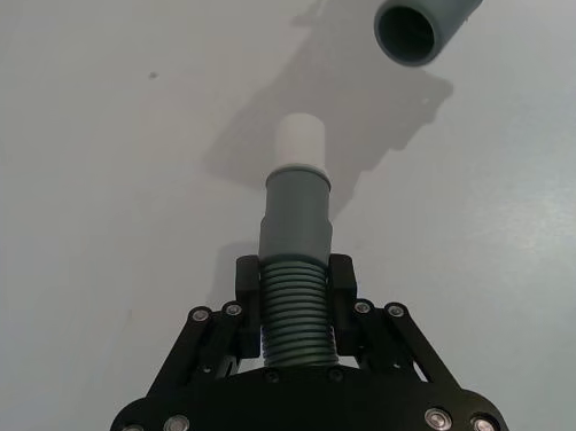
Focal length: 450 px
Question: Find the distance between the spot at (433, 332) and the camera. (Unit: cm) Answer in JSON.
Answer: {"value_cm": 20.1}

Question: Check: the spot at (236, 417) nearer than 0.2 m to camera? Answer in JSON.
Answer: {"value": true}

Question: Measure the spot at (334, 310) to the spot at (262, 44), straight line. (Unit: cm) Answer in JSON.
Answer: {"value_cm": 21.7}

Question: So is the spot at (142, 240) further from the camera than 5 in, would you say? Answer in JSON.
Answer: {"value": true}

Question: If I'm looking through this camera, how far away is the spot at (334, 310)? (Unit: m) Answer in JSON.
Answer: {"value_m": 0.140}

